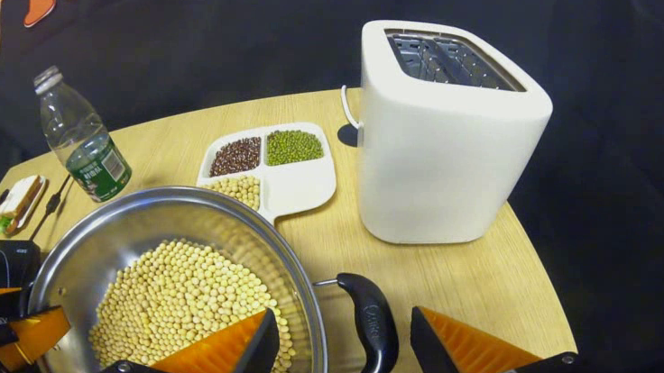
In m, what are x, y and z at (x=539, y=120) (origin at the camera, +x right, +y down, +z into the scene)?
(0.123, -0.048, 0.143)

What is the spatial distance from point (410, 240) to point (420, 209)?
45 mm

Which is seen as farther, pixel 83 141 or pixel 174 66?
pixel 174 66

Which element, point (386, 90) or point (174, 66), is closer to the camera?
point (386, 90)

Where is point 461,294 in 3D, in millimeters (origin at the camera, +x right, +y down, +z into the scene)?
(108, 98, 214)

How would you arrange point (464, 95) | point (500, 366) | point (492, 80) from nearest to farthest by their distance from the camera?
point (500, 366), point (464, 95), point (492, 80)

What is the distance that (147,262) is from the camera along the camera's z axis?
0.234m

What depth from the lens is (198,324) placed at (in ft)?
0.643

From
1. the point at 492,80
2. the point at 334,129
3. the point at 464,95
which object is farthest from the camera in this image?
the point at 334,129

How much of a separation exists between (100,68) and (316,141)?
50.8 cm

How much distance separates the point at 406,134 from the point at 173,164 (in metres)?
0.330

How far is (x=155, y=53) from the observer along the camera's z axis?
438 millimetres

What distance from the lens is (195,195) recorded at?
0.726 ft

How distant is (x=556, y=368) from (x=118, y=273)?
0.327 metres

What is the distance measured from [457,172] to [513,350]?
13.1 centimetres

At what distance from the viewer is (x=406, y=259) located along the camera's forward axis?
0.245m

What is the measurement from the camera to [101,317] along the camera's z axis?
0.194 metres

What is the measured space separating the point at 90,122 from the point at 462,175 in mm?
322

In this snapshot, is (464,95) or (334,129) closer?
(464,95)

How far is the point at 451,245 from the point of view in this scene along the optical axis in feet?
0.844

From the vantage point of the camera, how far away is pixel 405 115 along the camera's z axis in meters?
0.154

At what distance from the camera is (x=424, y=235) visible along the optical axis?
23.9cm

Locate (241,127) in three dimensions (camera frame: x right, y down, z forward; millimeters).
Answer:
(-133, -102, 421)
